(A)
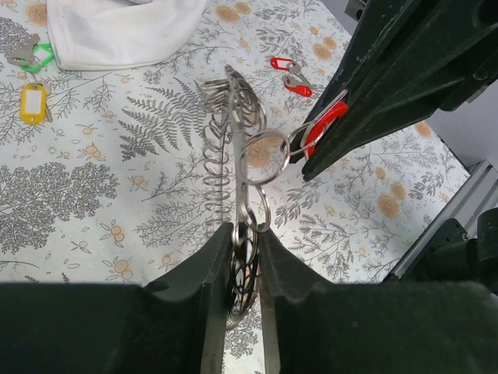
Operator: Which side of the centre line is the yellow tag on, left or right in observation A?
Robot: Left.
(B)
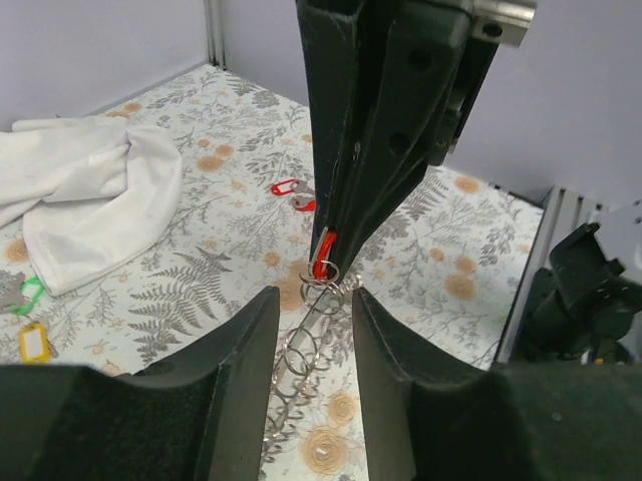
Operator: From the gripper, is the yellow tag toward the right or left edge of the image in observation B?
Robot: Left.
